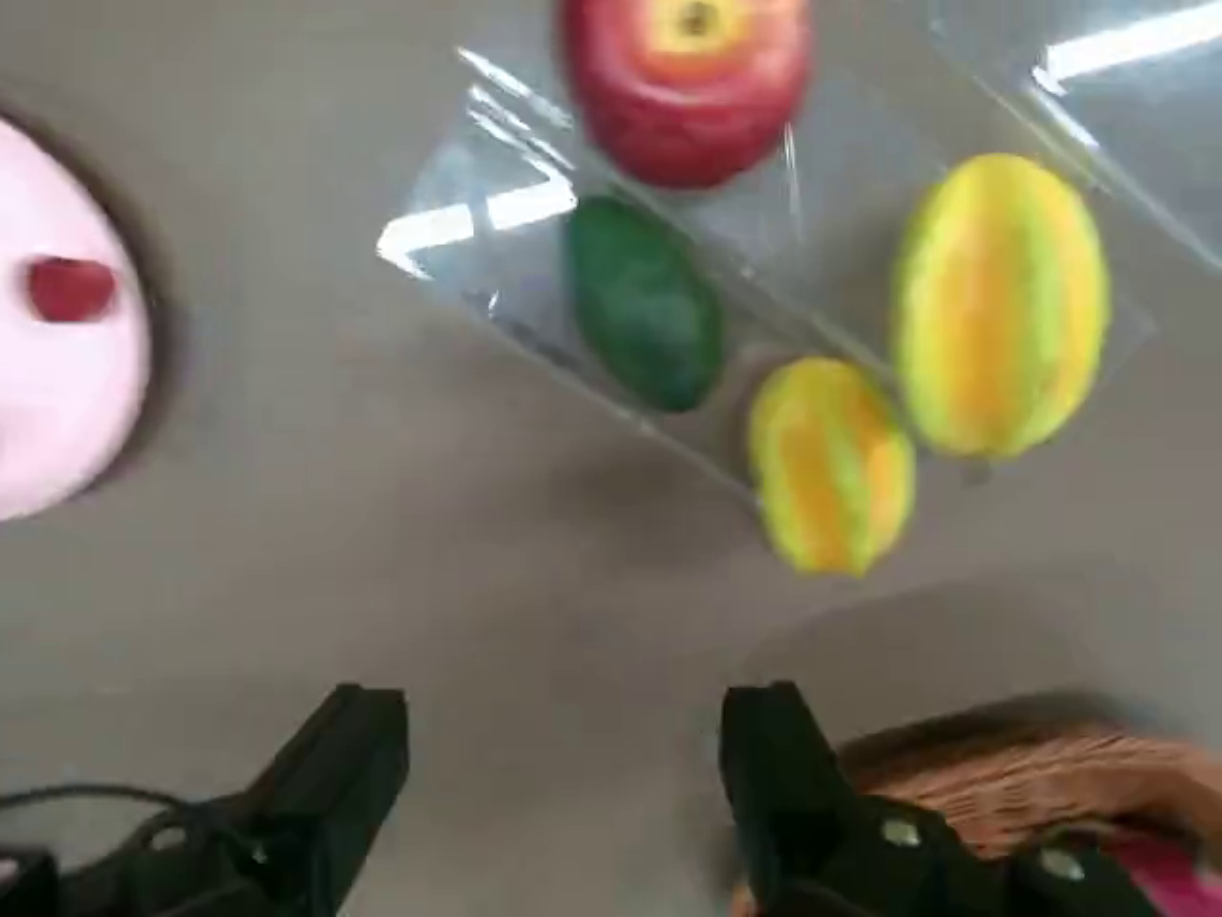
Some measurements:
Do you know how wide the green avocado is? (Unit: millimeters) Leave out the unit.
53
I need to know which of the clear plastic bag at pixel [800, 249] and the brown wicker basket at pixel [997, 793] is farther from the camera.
brown wicker basket
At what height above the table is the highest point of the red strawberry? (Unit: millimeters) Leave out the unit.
27
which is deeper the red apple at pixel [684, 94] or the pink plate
pink plate
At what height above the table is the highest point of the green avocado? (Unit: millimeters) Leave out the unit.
85
